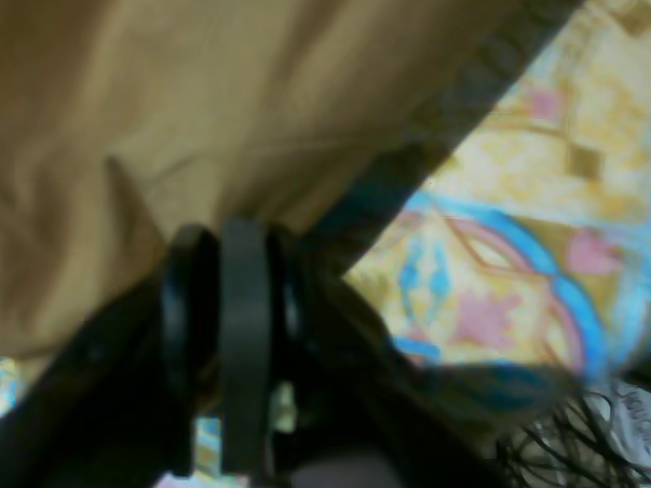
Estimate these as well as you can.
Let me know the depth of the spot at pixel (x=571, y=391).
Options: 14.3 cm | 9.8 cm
14.3 cm
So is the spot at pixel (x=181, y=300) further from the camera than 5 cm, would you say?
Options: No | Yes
Yes
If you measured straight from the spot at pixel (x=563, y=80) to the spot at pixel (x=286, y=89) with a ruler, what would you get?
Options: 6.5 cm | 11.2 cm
6.5 cm
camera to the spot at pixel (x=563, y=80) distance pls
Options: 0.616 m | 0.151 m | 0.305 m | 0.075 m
0.151 m
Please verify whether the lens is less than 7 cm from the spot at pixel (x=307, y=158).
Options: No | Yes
No
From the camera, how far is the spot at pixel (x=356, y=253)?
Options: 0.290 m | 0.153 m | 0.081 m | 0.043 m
0.153 m
